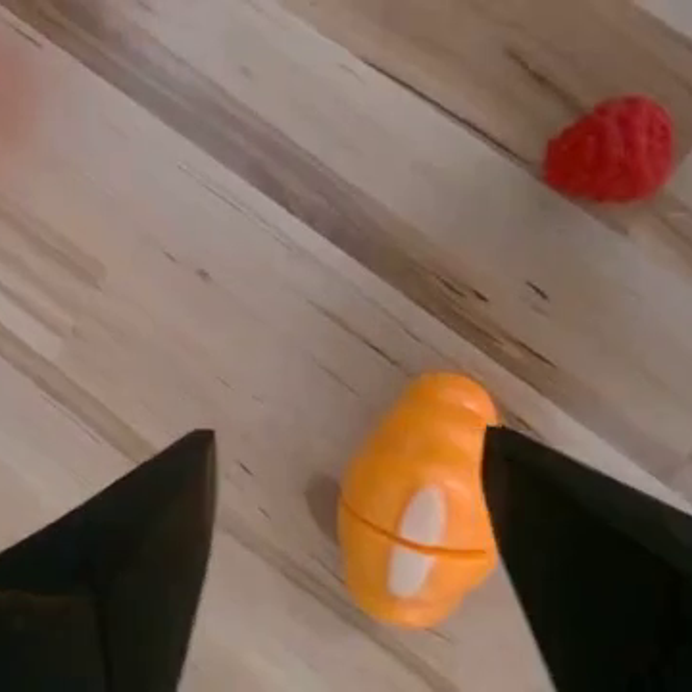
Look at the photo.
In 'from the camera, the strawberry at pixel (608, 154) is on the ___ of the orange toy fruit at pixel (416, 541)', which option is correct, right or left?
=> right
If I'm facing the camera, should I look to my right or left of the strawberry at pixel (608, 154) to find the orange toy fruit at pixel (416, 541)?
=> right
